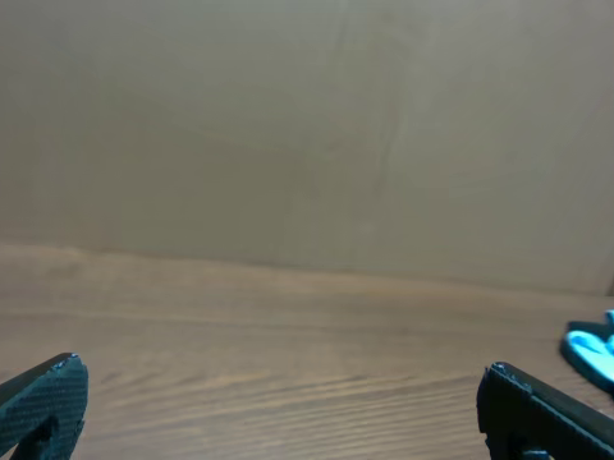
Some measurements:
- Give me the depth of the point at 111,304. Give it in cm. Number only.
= 48.4
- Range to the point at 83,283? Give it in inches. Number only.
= 19.9
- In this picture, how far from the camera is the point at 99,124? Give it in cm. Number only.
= 52.7
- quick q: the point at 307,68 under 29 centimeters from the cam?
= No.
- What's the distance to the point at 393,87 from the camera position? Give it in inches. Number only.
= 25.0
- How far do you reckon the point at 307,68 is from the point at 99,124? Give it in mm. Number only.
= 291
